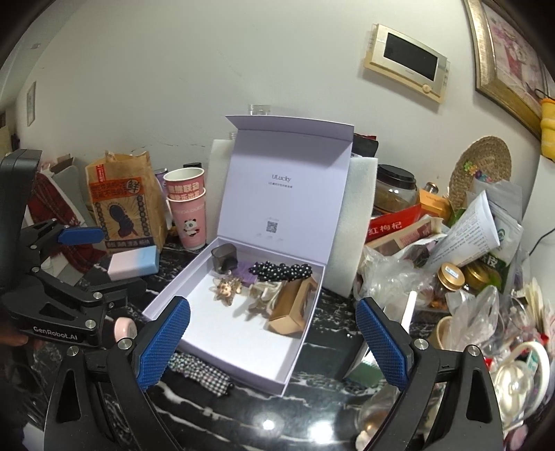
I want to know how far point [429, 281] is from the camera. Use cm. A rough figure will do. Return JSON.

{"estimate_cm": 28}

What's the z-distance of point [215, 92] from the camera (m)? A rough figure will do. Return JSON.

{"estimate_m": 0.51}

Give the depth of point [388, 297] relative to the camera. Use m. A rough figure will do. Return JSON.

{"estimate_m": 0.27}

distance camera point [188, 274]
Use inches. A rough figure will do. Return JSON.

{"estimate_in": 14}

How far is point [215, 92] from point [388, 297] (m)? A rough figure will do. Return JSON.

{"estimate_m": 0.66}

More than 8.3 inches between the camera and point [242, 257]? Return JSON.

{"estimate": true}

